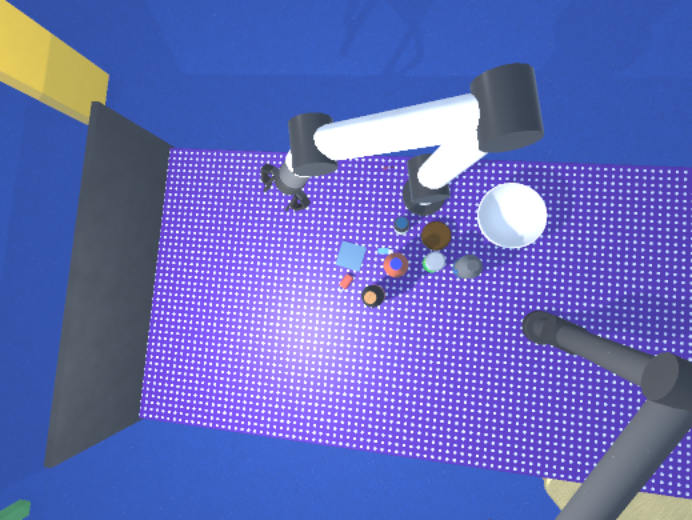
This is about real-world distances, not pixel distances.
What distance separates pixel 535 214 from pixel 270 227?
782 mm

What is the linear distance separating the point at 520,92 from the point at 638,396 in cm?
97.1

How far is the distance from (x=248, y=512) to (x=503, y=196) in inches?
67.75

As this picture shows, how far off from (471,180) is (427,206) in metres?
0.16

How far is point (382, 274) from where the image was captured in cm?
123.9

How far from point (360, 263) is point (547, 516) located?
136.3cm

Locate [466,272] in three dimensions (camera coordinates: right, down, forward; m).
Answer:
(0.313, 0.032, 1.082)

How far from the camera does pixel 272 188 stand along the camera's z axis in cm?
129.7

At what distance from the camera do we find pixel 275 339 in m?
1.27

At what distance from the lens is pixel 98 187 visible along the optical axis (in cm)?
104.4

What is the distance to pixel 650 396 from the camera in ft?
1.87

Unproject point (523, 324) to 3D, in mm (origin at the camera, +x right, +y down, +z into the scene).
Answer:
(495, 180, 1165)

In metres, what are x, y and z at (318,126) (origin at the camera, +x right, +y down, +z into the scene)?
(-0.056, -0.269, 0.814)

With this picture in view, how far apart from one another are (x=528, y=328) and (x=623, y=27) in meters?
1.52

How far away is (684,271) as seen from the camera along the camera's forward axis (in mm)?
1137

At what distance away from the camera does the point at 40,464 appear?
200.4 centimetres

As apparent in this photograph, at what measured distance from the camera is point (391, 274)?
110.5cm

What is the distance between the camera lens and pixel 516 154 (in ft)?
5.91
